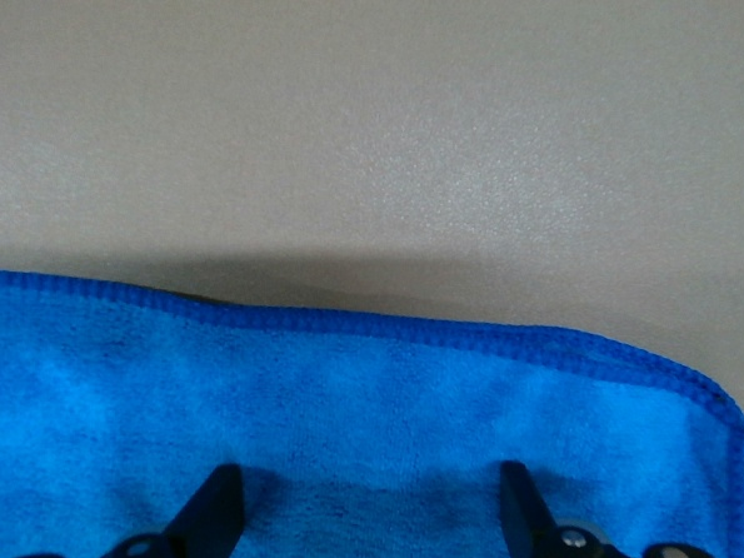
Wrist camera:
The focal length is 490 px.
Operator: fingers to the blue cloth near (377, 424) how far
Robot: Around 3.6 centimeters, I'd say.
